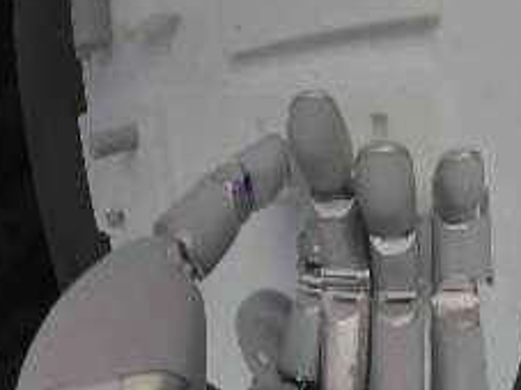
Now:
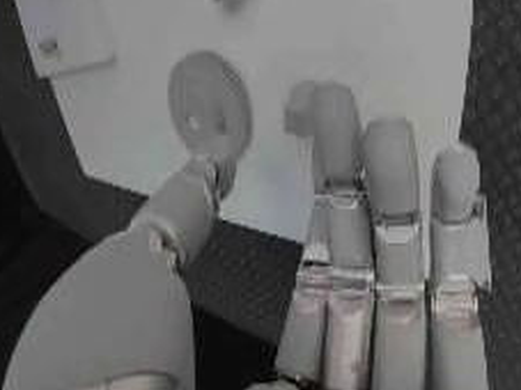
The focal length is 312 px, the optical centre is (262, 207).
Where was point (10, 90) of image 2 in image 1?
[62, 213]
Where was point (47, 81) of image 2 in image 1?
[106, 237]
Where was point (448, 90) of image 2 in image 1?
[497, 375]
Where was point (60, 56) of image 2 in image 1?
[126, 228]
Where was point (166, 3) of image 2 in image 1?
[244, 236]
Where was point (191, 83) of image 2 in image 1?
[264, 323]
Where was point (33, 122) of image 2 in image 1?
[82, 254]
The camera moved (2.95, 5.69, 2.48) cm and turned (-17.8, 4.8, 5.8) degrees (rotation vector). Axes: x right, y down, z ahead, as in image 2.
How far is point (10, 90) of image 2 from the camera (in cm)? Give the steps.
Match in image 1: (62, 213)
Lens distortion: too large to triangulate
Depth by eye ≈ 38.2 cm
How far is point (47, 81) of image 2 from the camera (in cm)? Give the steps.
Match in image 1: (106, 237)
Lens distortion: too large to triangulate
Depth by eye ≈ 30.4 cm
